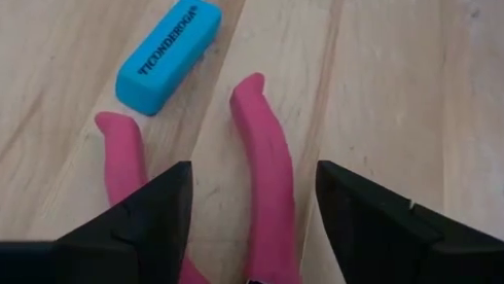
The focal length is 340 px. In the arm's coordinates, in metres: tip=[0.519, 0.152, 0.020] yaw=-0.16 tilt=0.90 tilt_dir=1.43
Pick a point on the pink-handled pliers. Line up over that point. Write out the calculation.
Pink-handled pliers: at (263, 172)
Going straight down, the gripper lands at: (253, 173)
Error right in the picture ~ 0.002 m
Error up in the picture ~ -0.002 m
Picture right, in the arm's axes = (cos(yaw), sin(yaw)) = (cos(-0.16), sin(-0.16)) = (0.987, -0.159)
Picture up, in the arm's axes = (-sin(yaw), cos(yaw)) = (0.159, 0.987)
Move = error right * picture right + error up * picture up = 0.002 * (0.987, -0.159) + (-0.002) * (0.159, 0.987) = (0.002, -0.002) m
New position = tip + move = (0.519, 0.152) + (0.002, -0.002) = (0.521, 0.150) m
Length of the move = sqrt(0.002**2 + (-0.002)**2) = 0.003 m
Lined up to begin with (within 0.02 m)? 0.003 < 0.02, so yes
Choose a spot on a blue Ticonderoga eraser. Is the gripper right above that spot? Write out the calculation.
Blue Ticonderoga eraser: at (170, 54)
Going straight down, the gripper lands at: (253, 173)
Error right in the picture ~ -0.031 m
Error up in the picture ~ 0.047 m
Picture right, in the arm's axes = (cos(yaw), sin(yaw)) = (cos(-0.16), sin(-0.16)) = (0.987, -0.159)
Picture up, in the arm's axes = (-sin(yaw), cos(yaw)) = (0.159, 0.987)
Move = error right * picture right + error up * picture up = -0.031 * (0.987, -0.159) + 0.047 * (0.159, 0.987) = (-0.023, 0.051) m
New position = tip + move = (0.519, 0.152) + (-0.023, 0.051) = (0.496, 0.203) m
Length of the move = sqrt((-0.023)**2 + 0.051**2) = 0.056 m
Lined up (within 0.02 m)? 0.056 >= 0.02, so no
